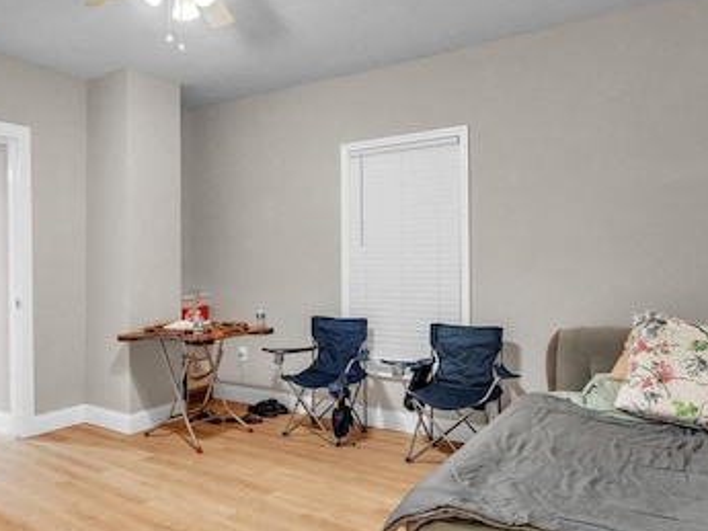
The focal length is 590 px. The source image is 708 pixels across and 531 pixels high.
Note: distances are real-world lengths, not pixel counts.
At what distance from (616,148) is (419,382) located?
6.15 ft

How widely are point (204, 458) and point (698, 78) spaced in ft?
12.0

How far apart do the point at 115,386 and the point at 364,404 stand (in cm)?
193

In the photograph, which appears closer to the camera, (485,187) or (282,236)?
(485,187)

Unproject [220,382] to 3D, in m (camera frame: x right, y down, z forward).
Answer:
(-1.23, 1.07, 5.24)

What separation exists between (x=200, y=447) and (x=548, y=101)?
3224 millimetres

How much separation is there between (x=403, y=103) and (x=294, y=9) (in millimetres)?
1346

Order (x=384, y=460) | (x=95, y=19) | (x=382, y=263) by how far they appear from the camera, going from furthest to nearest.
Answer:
(x=382, y=263) → (x=384, y=460) → (x=95, y=19)

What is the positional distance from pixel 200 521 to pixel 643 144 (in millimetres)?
3285

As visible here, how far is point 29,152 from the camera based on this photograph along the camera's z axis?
391cm

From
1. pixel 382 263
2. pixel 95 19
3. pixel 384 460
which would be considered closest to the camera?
pixel 95 19

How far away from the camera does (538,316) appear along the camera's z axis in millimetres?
4142

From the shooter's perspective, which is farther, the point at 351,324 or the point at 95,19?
the point at 351,324

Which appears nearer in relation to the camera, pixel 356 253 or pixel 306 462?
pixel 306 462

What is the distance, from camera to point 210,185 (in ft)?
17.7

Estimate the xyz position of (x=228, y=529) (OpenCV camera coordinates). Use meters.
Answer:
(-0.61, 1.27, 2.77)

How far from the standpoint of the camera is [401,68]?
455 centimetres

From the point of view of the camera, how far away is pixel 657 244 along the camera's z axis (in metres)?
3.84

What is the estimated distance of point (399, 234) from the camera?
4614 mm

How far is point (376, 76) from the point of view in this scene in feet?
15.2

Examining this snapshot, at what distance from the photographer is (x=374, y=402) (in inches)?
185

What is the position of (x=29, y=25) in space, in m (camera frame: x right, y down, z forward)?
(-1.99, -1.49, 3.30)

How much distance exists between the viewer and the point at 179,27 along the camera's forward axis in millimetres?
3587
